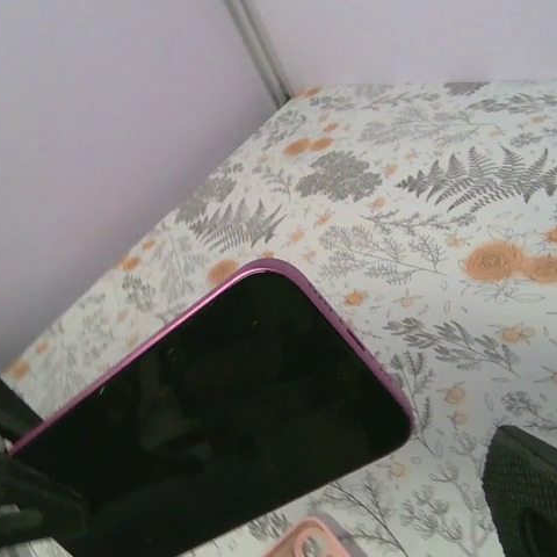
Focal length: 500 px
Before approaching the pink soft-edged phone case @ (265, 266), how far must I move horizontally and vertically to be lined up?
right: 0.5 cm, up: 1.8 cm
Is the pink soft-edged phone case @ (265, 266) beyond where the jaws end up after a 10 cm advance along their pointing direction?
no
